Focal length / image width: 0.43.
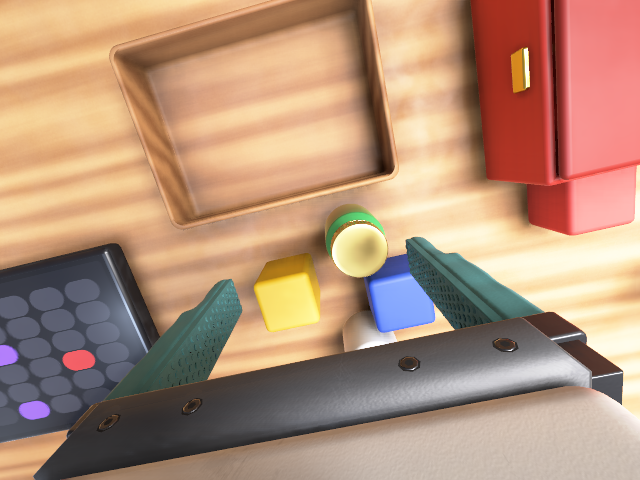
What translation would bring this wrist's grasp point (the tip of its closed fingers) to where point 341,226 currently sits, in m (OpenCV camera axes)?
(0.017, -0.034, 0.060)

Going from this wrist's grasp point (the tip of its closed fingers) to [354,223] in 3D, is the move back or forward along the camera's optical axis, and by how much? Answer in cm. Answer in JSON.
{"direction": "forward", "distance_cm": 5.0}

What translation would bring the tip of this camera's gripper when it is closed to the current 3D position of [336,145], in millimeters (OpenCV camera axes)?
(16, -121, 115)

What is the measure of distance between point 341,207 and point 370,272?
0.087 metres

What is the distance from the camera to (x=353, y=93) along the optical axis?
0.939 ft

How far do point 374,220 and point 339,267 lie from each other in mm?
55

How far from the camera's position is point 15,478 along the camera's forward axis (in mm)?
426

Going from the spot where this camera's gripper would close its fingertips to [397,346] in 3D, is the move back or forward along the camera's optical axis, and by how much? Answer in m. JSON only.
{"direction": "back", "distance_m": 0.115}

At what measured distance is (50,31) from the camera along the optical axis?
0.278 metres

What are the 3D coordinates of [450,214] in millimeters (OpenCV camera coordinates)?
(145, -28, 322)

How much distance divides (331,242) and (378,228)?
4.1cm

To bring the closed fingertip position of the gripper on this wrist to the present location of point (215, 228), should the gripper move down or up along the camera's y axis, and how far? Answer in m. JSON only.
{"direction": "up", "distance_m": 0.036}

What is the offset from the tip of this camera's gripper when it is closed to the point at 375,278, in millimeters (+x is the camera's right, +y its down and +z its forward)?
(54, 15, 100)

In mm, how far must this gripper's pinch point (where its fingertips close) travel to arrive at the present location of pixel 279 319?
115

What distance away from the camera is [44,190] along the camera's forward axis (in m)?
0.317

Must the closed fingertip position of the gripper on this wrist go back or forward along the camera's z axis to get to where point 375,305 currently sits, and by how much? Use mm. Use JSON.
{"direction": "forward", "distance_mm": 102}

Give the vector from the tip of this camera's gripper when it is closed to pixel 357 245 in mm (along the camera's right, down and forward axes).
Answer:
(30, -19, 54)

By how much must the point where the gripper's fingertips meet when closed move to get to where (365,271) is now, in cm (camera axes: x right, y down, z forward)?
(3.8, 0.3, 5.9)

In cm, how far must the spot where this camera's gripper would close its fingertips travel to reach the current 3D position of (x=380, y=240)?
7.5

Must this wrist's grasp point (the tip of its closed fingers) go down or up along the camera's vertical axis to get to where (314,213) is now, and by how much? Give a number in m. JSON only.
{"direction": "up", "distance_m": 0.053}
